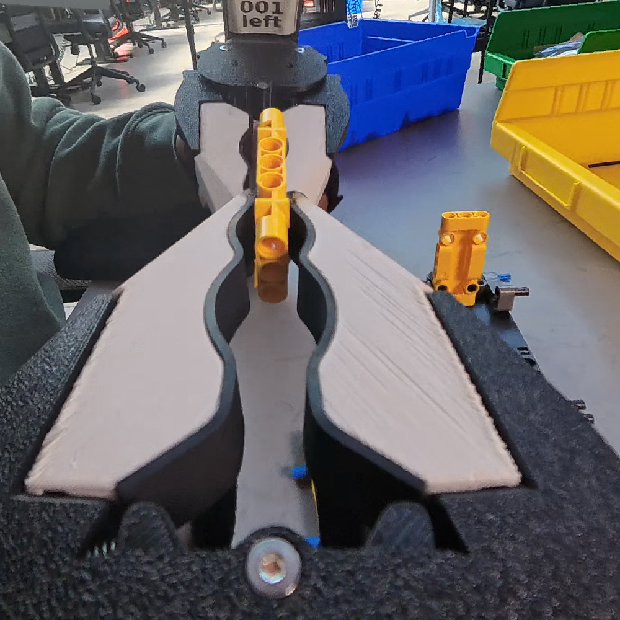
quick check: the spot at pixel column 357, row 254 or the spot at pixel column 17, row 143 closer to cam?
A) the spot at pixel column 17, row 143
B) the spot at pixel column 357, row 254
B
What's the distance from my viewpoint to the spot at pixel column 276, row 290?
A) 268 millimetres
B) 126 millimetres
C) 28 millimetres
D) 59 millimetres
B
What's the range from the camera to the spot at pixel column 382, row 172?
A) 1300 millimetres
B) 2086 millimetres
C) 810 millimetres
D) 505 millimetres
D
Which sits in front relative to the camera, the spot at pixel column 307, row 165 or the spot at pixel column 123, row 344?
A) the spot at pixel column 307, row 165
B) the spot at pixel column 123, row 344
B
